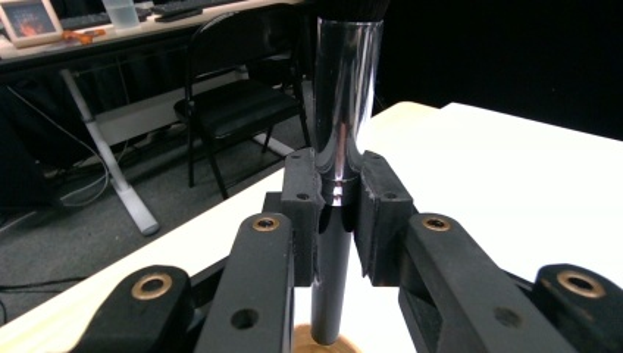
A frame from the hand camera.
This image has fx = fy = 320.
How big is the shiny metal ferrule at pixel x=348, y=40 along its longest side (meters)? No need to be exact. 0.05 meters
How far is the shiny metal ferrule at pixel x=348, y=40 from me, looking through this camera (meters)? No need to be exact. 0.07 meters
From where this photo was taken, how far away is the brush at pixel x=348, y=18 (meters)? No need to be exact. 0.07 meters
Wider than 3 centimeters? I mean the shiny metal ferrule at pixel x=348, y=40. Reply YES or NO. NO
